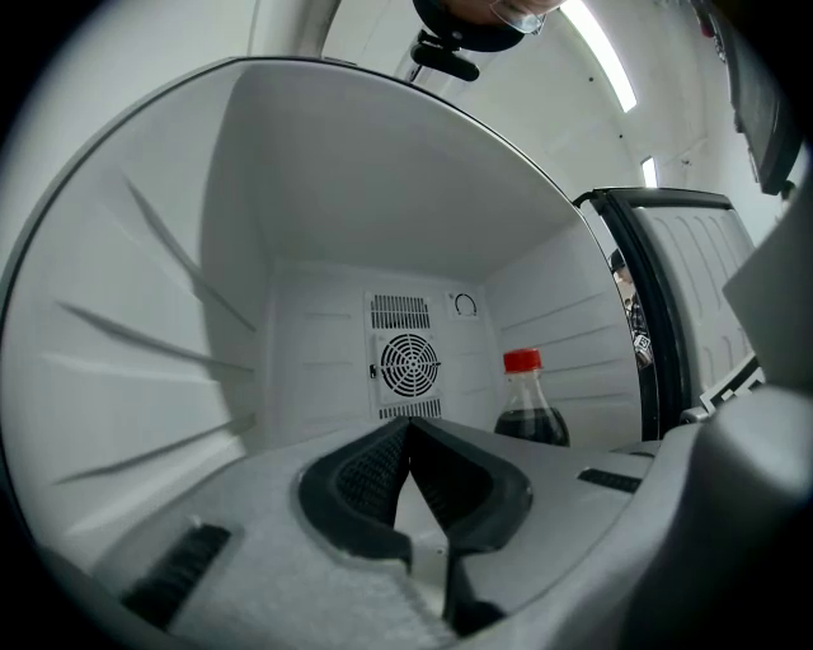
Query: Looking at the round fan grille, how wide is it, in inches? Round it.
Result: 3
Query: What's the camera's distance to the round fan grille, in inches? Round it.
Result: 9
